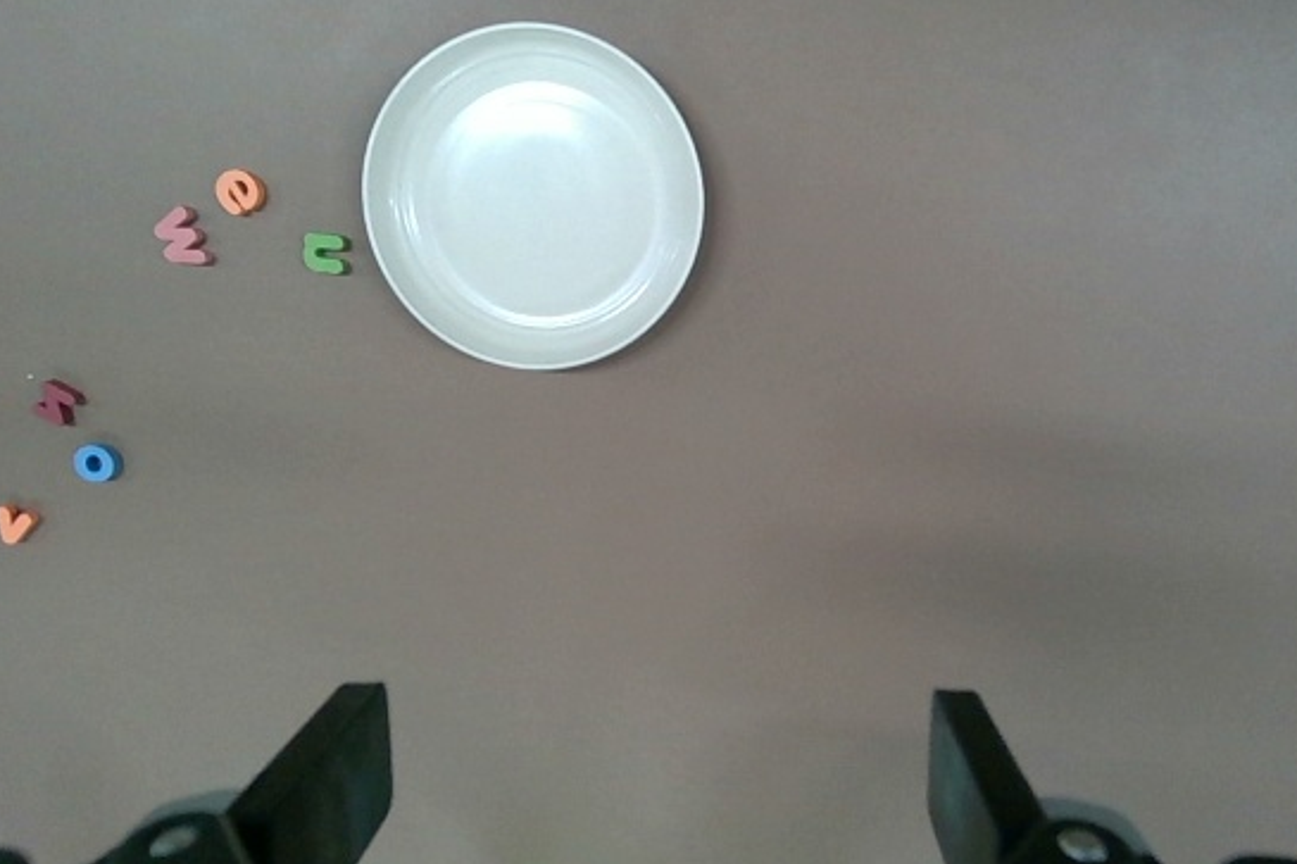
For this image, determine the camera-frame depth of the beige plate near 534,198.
554 millimeters

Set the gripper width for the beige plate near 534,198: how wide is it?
201 millimeters

